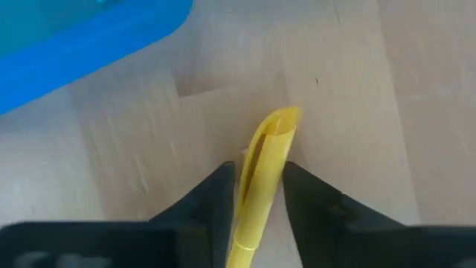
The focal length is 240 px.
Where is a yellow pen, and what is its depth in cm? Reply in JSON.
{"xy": [260, 167], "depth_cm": 10.1}
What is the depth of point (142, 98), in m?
0.097
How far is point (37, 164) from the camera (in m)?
0.097
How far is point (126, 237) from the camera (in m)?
0.034
